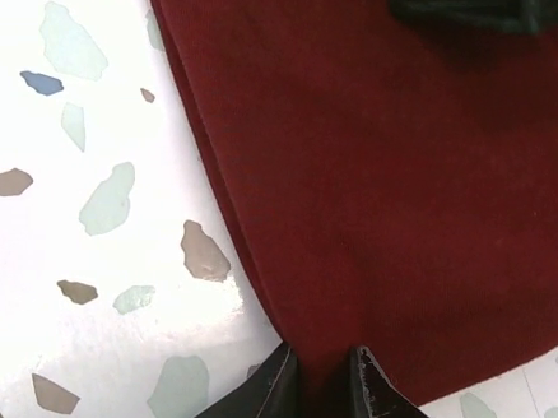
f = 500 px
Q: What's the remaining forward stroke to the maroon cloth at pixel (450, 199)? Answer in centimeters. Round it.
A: 5
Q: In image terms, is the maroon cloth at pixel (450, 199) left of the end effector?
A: No.
